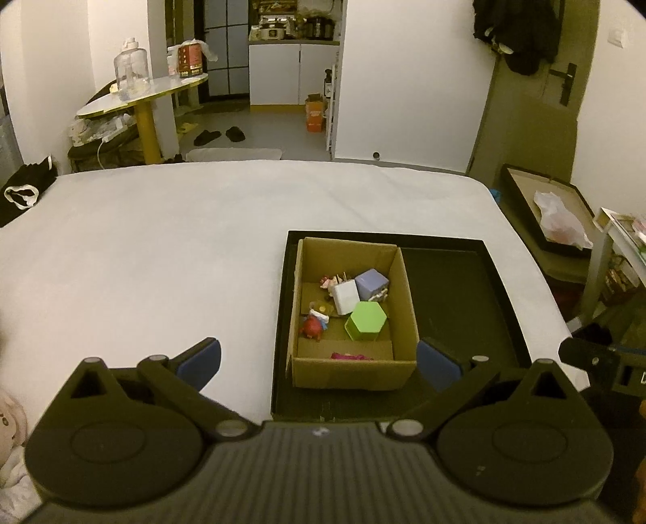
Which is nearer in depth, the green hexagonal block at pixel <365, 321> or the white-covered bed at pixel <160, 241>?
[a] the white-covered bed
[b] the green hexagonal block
b

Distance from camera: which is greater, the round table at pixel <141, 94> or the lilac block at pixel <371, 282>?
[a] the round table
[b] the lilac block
a

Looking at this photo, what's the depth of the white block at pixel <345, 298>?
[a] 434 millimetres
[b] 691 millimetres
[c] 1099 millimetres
a

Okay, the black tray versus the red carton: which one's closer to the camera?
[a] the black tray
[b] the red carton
a

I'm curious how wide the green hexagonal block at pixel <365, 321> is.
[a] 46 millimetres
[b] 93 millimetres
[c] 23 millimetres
a

